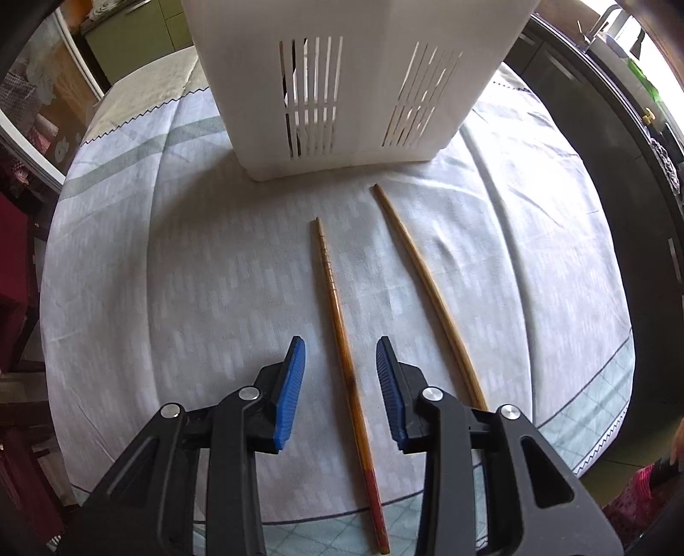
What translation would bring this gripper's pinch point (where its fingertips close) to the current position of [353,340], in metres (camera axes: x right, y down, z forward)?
(0.008, -0.003, 0.007)

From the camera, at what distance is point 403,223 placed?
0.155 m

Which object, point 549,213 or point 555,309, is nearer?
point 555,309

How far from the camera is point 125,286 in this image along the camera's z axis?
13.2cm

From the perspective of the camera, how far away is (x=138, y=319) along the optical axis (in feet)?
0.423

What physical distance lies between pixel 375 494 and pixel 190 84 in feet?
1.218

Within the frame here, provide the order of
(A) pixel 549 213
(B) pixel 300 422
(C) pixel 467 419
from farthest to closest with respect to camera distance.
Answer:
(A) pixel 549 213
(B) pixel 300 422
(C) pixel 467 419

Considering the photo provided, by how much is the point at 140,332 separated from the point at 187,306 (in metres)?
0.041

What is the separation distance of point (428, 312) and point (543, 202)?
0.160 m

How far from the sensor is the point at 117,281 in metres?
0.132

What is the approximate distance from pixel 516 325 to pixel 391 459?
4.63 inches

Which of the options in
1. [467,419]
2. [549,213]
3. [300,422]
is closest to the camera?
[467,419]

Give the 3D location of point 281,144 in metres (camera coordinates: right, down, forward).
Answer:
(-0.031, -0.072, 0.124)

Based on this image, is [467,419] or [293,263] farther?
[293,263]

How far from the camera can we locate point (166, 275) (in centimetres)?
13.7

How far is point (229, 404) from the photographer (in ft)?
0.229

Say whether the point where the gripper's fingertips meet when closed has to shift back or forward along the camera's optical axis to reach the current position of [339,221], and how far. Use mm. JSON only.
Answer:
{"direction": "forward", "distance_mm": 22}

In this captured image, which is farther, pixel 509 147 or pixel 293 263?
pixel 509 147

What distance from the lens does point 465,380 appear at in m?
0.136

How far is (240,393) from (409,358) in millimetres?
94

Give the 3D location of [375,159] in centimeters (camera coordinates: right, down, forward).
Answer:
(2.3, -7.8, 15.6)

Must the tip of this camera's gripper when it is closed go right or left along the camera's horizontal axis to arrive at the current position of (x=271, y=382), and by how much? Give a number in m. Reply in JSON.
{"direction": "left", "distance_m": 0.024}

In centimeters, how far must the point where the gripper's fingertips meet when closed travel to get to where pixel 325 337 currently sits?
1.1

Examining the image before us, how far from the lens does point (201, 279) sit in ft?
0.454

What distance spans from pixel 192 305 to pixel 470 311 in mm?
165

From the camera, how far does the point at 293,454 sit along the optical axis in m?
0.120

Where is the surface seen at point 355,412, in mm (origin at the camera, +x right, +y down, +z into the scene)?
(9, 70, 127)
